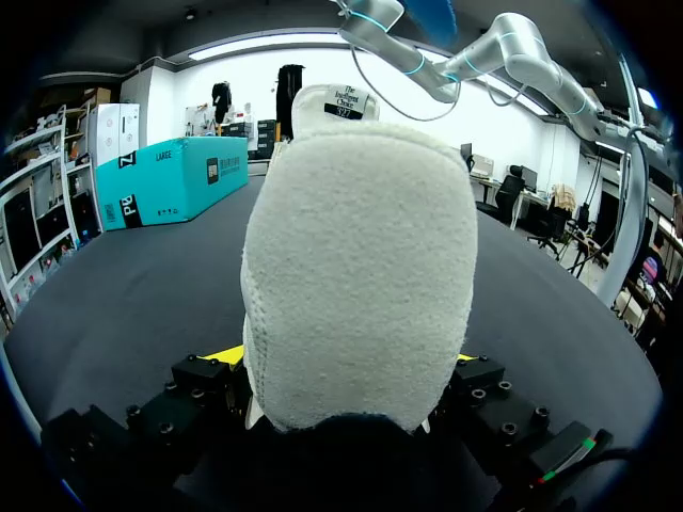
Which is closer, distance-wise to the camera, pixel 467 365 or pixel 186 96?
pixel 467 365

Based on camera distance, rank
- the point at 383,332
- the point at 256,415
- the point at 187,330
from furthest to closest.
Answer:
the point at 187,330 → the point at 256,415 → the point at 383,332

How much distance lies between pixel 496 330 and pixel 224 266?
0.880ft

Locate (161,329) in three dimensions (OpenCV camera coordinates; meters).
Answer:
(-0.138, 0.053, 0.129)

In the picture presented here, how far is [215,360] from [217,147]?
1.656 feet

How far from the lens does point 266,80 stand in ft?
7.418

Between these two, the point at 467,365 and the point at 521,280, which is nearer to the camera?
the point at 467,365

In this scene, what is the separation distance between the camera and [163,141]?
25.8 cm

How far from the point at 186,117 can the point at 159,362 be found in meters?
3.876

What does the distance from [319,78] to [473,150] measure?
2.593 meters

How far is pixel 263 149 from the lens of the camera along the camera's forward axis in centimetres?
238.9

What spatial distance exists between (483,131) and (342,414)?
13.635 feet

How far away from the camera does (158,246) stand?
0.821 ft

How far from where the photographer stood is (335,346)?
49 mm

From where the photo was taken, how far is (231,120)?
238.9 cm

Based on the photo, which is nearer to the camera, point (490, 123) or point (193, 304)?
point (193, 304)

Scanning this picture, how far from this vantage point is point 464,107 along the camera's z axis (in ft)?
8.219

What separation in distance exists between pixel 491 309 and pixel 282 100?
238.4 cm

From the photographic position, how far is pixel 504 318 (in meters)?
0.162

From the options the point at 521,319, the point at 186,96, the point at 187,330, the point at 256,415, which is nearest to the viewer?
the point at 256,415

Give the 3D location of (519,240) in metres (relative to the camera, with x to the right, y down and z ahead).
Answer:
(0.375, -0.044, 0.358)

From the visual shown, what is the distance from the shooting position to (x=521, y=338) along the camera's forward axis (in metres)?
0.138

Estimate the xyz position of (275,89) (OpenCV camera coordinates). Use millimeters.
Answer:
(-707, -1925, 1897)
